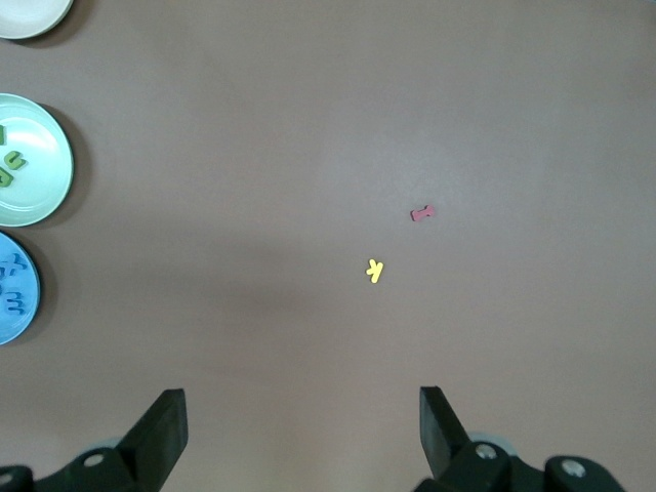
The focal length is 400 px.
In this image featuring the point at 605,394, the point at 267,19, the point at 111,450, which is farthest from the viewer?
the point at 605,394

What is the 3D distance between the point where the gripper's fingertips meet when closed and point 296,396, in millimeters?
531

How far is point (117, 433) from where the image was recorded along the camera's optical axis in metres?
0.68

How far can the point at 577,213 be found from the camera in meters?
0.61

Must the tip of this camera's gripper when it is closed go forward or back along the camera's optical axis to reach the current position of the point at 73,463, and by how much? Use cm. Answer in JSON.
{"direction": "back", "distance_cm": 6.2}

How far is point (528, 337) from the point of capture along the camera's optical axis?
2.073 ft

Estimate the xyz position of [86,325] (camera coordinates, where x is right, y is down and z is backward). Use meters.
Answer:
(-0.408, 0.130, -0.657)

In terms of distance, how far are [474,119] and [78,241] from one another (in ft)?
2.15

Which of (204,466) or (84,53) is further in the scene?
(204,466)

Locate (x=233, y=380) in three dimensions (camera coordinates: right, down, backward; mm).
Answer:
(-162, 222, -659)

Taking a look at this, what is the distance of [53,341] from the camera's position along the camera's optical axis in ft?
2.17

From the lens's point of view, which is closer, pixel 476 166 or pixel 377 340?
pixel 476 166

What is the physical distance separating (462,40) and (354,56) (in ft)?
0.53

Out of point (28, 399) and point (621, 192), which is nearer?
point (621, 192)

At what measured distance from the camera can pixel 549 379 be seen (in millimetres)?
639

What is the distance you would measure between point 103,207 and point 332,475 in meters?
0.59

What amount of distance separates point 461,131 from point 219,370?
1.779ft

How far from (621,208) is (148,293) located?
759mm

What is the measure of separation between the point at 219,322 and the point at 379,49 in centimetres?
49.2

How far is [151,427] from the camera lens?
0.12 meters

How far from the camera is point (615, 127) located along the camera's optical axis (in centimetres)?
58.9

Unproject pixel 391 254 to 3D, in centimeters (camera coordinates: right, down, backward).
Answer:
(9.5, 1.1, -62.4)

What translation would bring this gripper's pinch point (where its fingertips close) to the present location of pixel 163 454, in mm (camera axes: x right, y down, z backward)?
(-43, 7, 37)

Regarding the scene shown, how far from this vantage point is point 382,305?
63.4cm

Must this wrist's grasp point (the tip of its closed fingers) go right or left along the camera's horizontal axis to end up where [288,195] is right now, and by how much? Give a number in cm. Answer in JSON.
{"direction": "left", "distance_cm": 5.5}

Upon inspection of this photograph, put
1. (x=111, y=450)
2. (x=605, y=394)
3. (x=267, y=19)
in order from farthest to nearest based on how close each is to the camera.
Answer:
(x=605, y=394)
(x=267, y=19)
(x=111, y=450)

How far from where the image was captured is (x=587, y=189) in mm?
601
